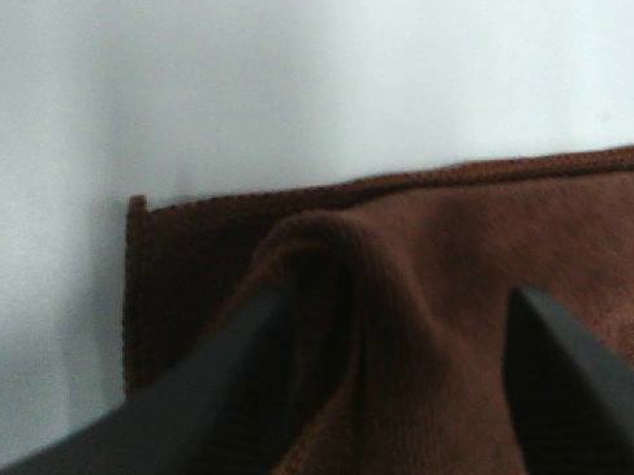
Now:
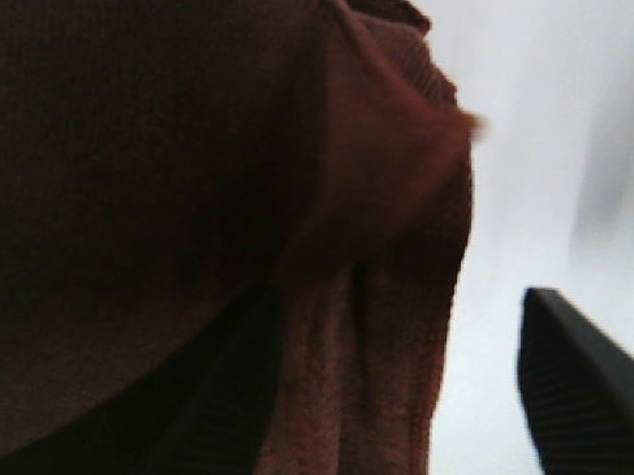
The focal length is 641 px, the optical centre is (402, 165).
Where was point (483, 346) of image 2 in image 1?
out of view
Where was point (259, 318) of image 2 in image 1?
on the gripper
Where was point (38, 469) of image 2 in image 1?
on the gripper
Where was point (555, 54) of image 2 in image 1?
out of view
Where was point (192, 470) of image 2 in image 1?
on the gripper
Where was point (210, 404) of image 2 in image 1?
on the gripper
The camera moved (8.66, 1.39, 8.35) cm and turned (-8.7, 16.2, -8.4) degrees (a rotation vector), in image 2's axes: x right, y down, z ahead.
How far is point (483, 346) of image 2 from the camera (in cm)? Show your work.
Match in image 1: out of view, so can't triangulate
Depth by eye ≈ 22.7 cm
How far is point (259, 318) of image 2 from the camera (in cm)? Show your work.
Match in image 1: it moves with the camera, so can't triangulate
Depth by eye ≈ 10.2 cm
